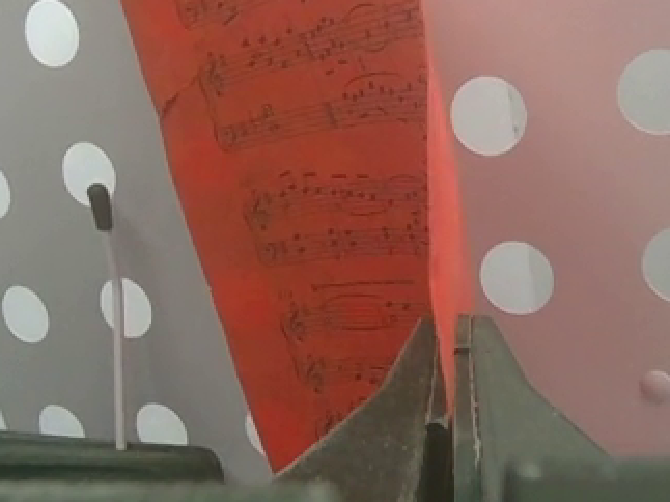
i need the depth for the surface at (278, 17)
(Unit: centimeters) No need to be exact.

16

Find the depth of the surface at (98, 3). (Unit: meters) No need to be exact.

0.26

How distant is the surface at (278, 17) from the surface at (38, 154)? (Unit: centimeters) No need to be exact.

15

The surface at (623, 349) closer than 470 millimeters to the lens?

Yes

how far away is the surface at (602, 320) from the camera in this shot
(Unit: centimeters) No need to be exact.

22

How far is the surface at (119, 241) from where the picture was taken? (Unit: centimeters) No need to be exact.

29

